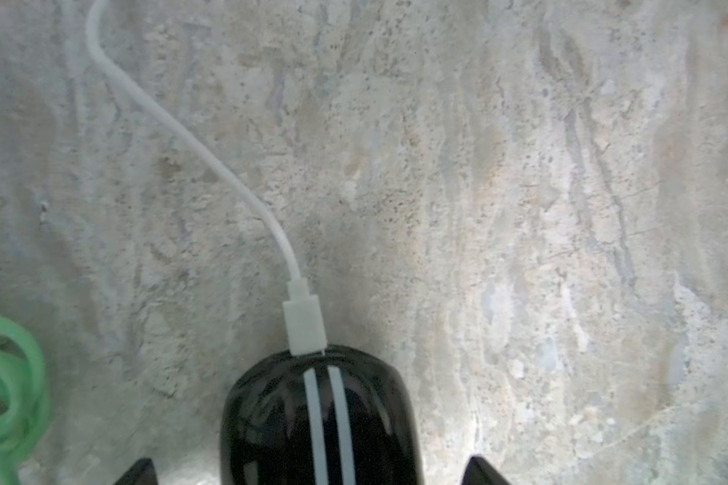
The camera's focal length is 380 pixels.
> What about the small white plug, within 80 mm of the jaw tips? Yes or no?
Yes.
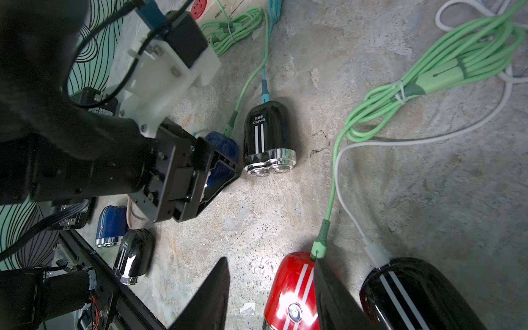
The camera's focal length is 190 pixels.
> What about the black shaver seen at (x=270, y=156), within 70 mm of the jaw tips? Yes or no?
No.
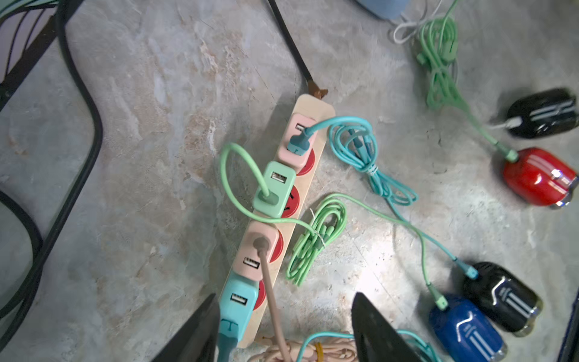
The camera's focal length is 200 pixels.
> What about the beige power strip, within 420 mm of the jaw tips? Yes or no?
Yes.
